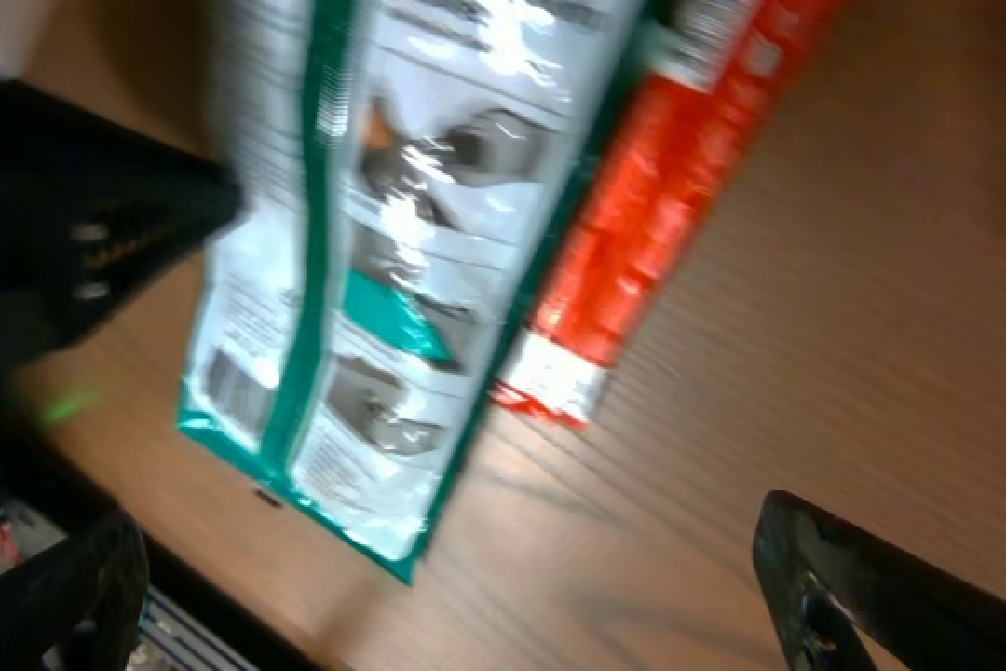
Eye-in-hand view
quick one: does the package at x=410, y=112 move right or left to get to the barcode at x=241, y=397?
Left.
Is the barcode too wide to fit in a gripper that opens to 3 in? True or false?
False.
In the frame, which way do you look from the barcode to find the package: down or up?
Up.
